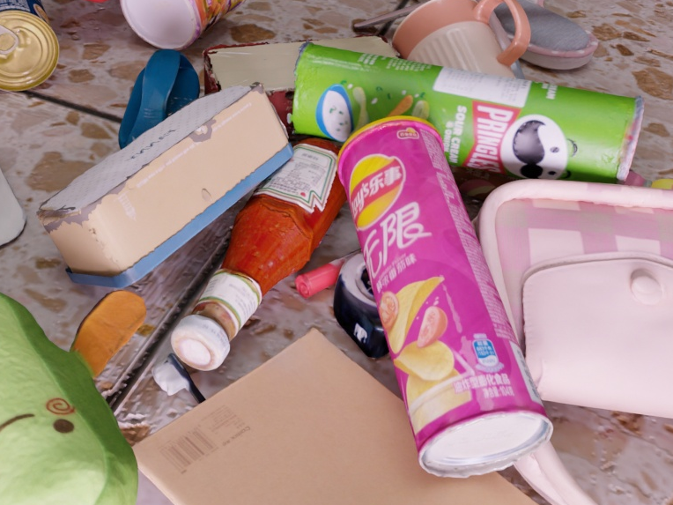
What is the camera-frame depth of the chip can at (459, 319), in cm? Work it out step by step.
Edges: (363, 126), (498, 470)
Physical span across the view ≈ 21.4 cm
Span in pixels = sqrt((498 - 363)^2 + (470 - 126)^2) = 370 px
Focal length ≈ 810 px
Depth = focal length * physical span / span in pixels = 810 * 21.4 / 370 = 46.8 cm
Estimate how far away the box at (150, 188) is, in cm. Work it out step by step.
Edges: (62, 259), (275, 110)
Physical span across the view ≈ 17.4 cm
Span in pixels = sqrt((275 - 62)^2 + (259 - 110)^2) = 260 px
Depth = focal length * physical span / span in pixels = 810 * 17.4 / 260 = 54.2 cm
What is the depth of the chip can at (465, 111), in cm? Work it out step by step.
Edges: (294, 87), (636, 145)
Physical span across the view ≈ 24.6 cm
Span in pixels = sqrt((636 - 294)^2 + (145 - 87)^2) = 347 px
Depth = focal length * physical span / span in pixels = 810 * 24.6 / 347 = 57.4 cm
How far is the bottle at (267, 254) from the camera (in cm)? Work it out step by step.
Edges: (337, 147), (180, 359)
Physical span across the view ≈ 17.6 cm
Span in pixels = sqrt((337 - 180)^2 + (359 - 147)^2) = 264 px
Depth = focal length * physical span / span in pixels = 810 * 17.6 / 264 = 54.0 cm
